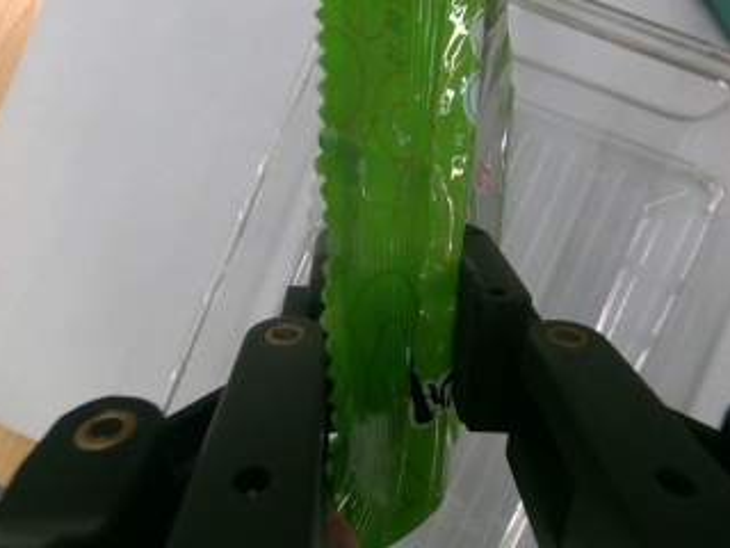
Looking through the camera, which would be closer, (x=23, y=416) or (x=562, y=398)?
(x=562, y=398)

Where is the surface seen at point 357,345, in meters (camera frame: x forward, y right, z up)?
(0.088, -0.001, -0.013)

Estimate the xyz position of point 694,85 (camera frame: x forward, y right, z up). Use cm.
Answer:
(20.3, 13.6, 7.8)

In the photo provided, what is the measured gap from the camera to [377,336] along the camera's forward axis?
8.9 centimetres

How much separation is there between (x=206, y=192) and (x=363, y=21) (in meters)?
0.16

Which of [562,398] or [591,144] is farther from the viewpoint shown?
[591,144]

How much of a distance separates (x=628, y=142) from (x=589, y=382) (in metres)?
0.17

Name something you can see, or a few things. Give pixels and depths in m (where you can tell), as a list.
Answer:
- clear bin (614, 206)
- green packet (395, 229): 0.086 m

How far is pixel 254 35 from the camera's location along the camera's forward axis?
223 mm

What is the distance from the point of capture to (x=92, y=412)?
64mm

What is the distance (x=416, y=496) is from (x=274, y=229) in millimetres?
146

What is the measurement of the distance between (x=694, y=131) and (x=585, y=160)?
1.78 inches

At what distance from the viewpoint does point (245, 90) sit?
8.78 inches

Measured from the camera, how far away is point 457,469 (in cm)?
20.9

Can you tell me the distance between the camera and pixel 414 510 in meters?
0.10

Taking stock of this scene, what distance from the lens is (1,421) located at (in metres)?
0.23

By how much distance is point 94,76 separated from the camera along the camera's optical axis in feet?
0.76

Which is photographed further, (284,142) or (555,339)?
(284,142)
